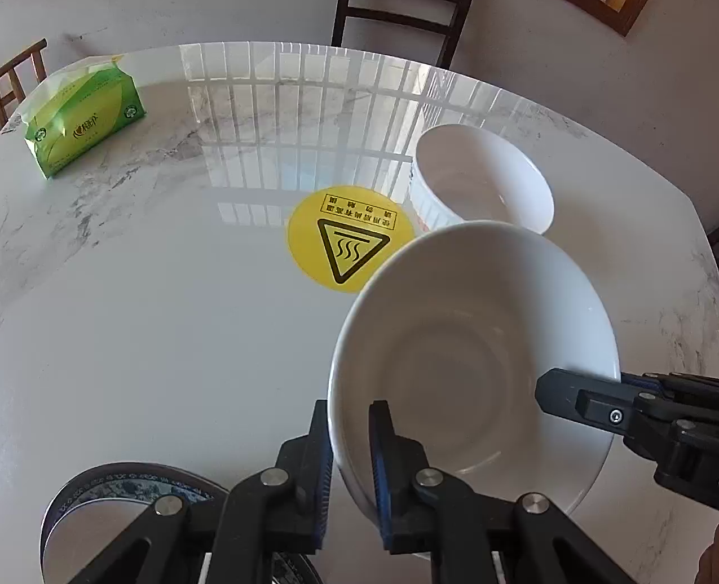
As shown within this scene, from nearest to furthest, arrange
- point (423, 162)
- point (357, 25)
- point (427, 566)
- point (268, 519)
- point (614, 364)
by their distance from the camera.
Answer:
point (268, 519) → point (614, 364) → point (427, 566) → point (423, 162) → point (357, 25)

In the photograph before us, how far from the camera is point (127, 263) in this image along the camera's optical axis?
22.2cm

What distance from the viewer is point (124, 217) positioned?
238 millimetres

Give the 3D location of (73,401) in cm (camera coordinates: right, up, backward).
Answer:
(-20.1, -7.2, -17.2)

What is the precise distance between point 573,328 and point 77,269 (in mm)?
331

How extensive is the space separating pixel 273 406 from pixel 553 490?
160 millimetres

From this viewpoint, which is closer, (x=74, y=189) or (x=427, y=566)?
(x=427, y=566)

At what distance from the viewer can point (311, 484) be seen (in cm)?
7.2

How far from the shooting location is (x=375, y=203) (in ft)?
0.904

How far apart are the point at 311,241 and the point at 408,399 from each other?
147 mm

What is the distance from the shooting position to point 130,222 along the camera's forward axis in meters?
0.237

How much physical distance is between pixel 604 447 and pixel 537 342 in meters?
0.055

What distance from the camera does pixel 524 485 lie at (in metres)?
0.115

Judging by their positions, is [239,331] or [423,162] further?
[423,162]

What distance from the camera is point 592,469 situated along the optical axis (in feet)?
0.315

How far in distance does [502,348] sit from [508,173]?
0.590 feet

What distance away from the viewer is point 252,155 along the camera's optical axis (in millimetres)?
281

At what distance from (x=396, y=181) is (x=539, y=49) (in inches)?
37.12

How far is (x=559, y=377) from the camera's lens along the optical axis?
118 millimetres

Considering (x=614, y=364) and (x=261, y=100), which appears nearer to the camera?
(x=614, y=364)

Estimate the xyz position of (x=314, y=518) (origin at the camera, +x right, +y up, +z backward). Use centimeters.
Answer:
(-1.0, -4.9, -6.3)

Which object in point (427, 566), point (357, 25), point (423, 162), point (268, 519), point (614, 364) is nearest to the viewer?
point (268, 519)

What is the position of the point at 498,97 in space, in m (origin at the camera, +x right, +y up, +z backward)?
(0.192, 0.273, -0.399)
